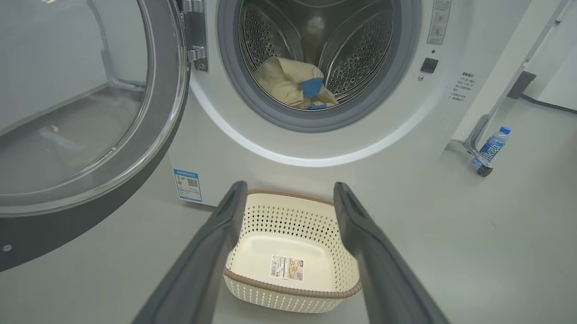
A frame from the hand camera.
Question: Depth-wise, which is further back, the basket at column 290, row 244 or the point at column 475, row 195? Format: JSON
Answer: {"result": "point at column 475, row 195"}

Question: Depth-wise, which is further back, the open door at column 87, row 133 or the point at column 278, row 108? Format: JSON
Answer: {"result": "point at column 278, row 108"}

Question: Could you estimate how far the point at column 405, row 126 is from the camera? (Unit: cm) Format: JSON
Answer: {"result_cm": 41.8}

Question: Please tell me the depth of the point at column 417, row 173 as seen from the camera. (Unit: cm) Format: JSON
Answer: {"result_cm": 46.5}

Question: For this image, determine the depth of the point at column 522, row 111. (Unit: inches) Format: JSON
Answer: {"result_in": 80.2}

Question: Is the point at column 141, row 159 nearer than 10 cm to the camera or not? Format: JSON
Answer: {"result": false}

